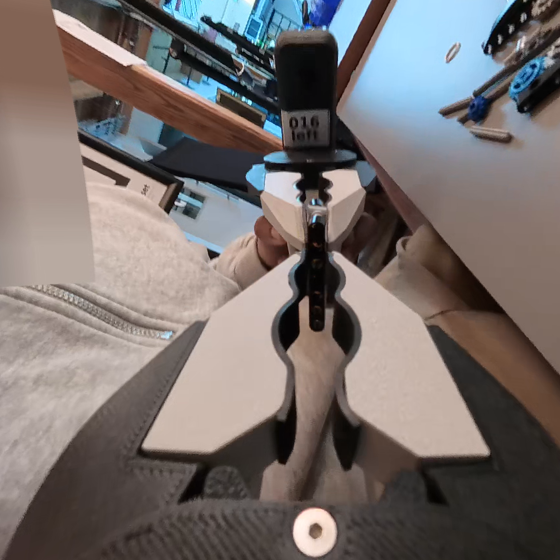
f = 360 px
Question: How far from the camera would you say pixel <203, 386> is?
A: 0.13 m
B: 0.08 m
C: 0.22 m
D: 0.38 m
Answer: B

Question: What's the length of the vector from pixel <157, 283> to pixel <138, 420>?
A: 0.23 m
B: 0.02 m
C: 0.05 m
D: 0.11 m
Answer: A

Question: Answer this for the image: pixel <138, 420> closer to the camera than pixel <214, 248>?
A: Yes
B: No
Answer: A

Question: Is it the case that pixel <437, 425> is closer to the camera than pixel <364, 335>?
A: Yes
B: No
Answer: A

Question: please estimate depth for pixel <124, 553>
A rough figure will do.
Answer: 0.05 m

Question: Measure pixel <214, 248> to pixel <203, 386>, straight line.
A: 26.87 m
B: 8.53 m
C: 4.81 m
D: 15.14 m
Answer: C

